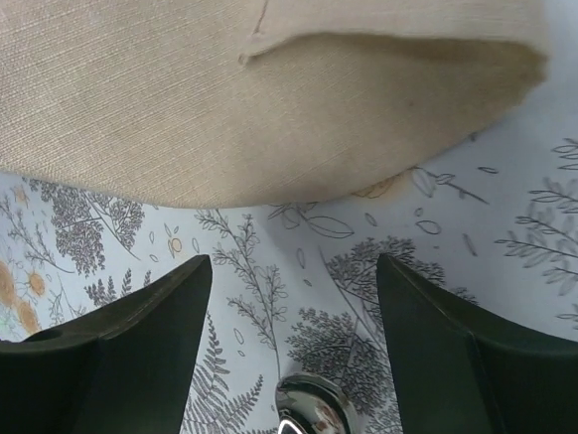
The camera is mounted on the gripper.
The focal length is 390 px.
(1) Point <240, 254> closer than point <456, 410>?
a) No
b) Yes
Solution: a
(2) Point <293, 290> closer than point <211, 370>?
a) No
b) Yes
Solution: b
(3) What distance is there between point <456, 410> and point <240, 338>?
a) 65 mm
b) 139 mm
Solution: b
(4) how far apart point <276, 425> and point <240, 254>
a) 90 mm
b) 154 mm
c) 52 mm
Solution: a
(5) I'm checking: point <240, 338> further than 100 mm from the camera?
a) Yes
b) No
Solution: a
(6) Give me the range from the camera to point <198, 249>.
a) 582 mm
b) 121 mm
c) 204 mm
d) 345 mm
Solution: c
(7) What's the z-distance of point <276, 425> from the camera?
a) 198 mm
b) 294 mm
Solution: a
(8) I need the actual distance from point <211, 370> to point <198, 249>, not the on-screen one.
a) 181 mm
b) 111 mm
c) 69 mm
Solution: c
